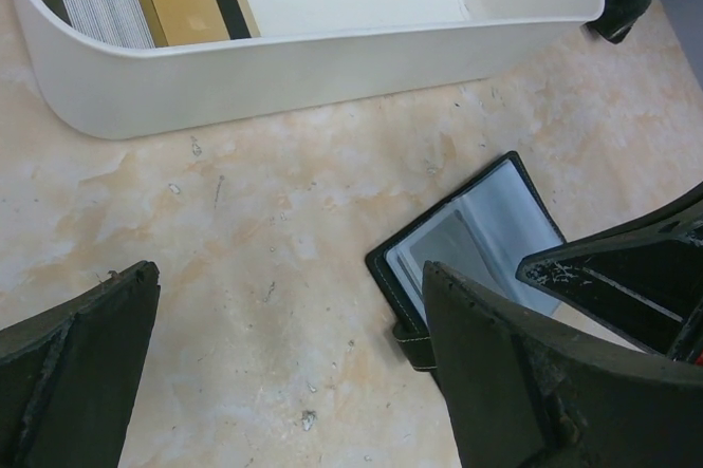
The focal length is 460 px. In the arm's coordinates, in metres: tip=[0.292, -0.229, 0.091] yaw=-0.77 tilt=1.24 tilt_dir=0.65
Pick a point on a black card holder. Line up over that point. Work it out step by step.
Black card holder: at (410, 330)
Going straight down, the gripper lands at: (222, 304)
Offset right in the image ≈ 0.107 m
Offset up in the image ≈ -0.008 m
Image right, in the arm's axes = (cos(yaw), sin(yaw)) = (cos(-0.77), sin(-0.77)) = (0.718, -0.696)
Image up, in the arm's axes = (-sin(yaw), cos(yaw)) = (0.696, 0.718)
Move = offset right × image right + offset up × image up = 0.107 × (0.718, -0.696) + (-0.008) × (0.696, 0.718) = (0.071, -0.080) m
New position = tip + move = (0.292, -0.229) + (0.071, -0.080) = (0.363, -0.309) m
Distance to move = √(0.071² + (-0.080)²) = 0.107 m
Lined up already (within 0.02 m)? 0.107 ≥ 0.02, so no
